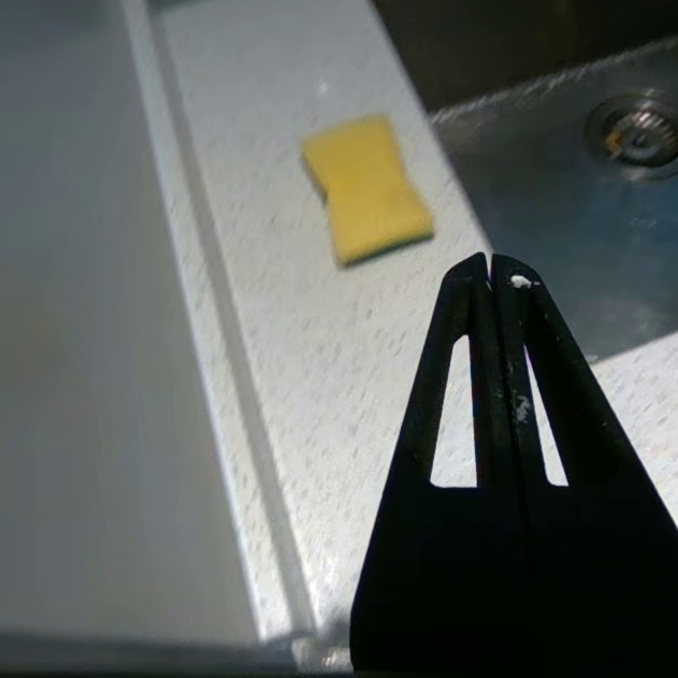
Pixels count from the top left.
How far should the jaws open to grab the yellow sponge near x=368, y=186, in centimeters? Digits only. 5.4
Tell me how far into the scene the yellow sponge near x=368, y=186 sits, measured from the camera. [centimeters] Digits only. 44.3
